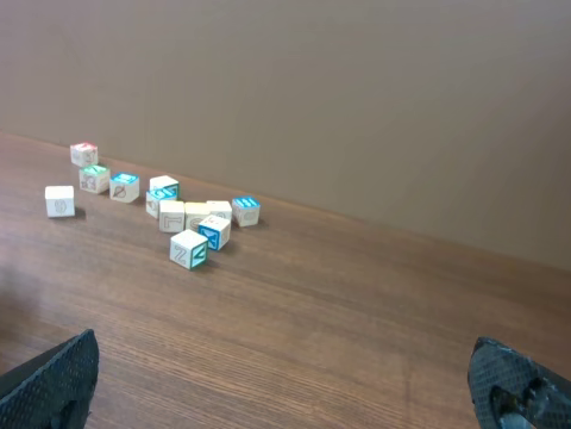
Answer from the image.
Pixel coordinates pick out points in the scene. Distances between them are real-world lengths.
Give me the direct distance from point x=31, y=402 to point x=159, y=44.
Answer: 61.8 cm.
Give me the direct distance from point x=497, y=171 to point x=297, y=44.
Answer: 34.7 cm.
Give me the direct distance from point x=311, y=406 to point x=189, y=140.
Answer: 47.6 cm.
